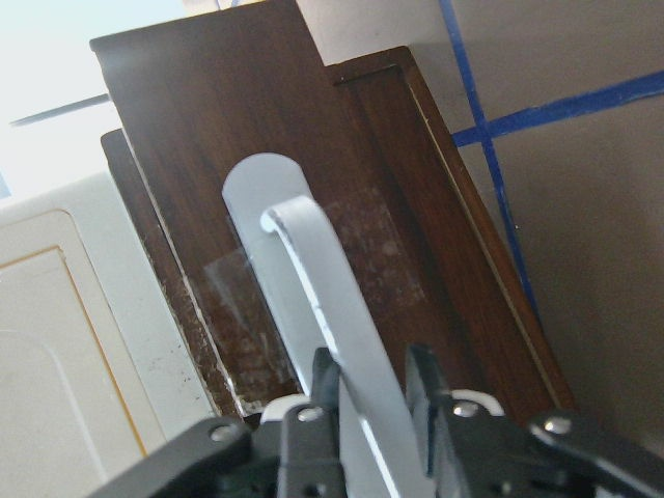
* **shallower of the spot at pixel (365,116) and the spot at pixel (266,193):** The spot at pixel (266,193)
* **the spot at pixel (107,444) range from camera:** 249 mm
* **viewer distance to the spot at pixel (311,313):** 158 mm
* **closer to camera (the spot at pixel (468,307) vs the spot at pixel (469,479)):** The spot at pixel (469,479)
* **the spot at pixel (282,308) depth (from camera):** 160 mm
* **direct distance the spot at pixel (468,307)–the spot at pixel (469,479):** 235 mm
